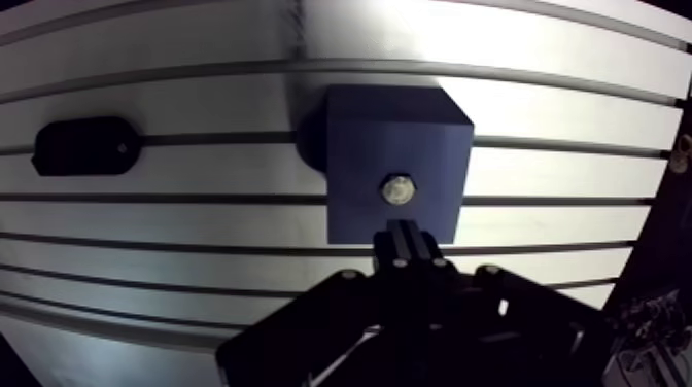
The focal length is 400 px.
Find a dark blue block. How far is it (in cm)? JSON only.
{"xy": [400, 128], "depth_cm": 19.0}
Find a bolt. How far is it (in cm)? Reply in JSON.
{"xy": [398, 189], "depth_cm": 20.5}
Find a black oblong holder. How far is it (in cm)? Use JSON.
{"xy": [88, 145], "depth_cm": 25.8}
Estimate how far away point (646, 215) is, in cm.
29.5
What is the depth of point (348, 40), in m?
0.232
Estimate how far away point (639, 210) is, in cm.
29.3
